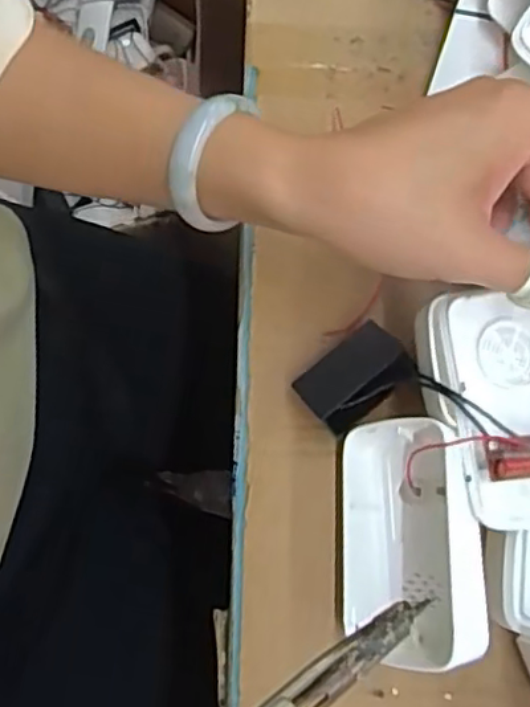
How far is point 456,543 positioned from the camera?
12.05 inches

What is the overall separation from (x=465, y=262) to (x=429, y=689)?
0.187m

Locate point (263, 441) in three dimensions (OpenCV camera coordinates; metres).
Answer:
(-0.002, 0.040, 0.359)

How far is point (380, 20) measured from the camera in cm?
40.8

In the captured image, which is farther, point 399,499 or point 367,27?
point 367,27

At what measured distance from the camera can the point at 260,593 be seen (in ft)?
1.126

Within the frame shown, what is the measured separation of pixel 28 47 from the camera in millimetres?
325

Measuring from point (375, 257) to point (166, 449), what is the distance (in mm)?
278

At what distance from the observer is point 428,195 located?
0.267 metres

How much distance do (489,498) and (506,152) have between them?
0.133 m

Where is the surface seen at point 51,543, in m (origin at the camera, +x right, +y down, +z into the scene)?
(-0.134, 0.117, 0.476)

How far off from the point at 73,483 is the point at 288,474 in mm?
197

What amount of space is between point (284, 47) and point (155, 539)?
30.7cm

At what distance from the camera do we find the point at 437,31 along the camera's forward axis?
0.408 meters

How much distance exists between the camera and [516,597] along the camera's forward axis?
0.332m

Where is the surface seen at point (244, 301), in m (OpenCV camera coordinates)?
(-0.011, -0.026, 0.370)

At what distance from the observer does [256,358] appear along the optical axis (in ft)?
1.214

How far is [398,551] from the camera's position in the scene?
0.345m

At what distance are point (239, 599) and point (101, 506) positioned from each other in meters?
0.181
